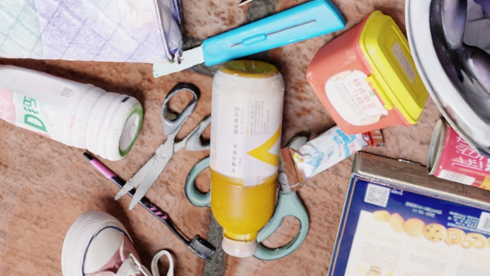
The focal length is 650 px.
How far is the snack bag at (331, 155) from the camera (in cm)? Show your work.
Edges: (280, 183), (380, 130)
Physical size across the view ≈ 10.8 cm
Size in the image = √((380 − 280)² + (183 − 130)²) = 113 px
Distance from the camera = focal length × physical size ÷ size in the image = 650 × 10.8 ÷ 113 = 62.1 cm
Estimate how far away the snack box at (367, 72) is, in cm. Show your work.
Edges: (349, 29), (413, 124)
Physical size across the view ≈ 10.1 cm
Size in the image = √((413 − 349)² + (124 − 29)²) = 115 px
Distance from the camera = focal length × physical size ÷ size in the image = 650 × 10.1 ÷ 115 = 57.1 cm
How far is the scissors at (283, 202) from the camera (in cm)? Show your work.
Edges: (186, 197), (299, 197)
Physical size across the view ≈ 11.9 cm
Size in the image = 299 − 186 = 113 px
Distance from the camera = focal length × physical size ÷ size in the image = 650 × 11.9 ÷ 113 = 68.5 cm
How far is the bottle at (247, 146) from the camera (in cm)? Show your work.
Edges: (249, 59), (239, 257)
Physical size across the view ≈ 19.1 cm
Size in the image = √((249 − 239)² + (257 − 59)²) = 198 px
Distance from the camera = focal length × physical size ÷ size in the image = 650 × 19.1 ÷ 198 = 62.7 cm
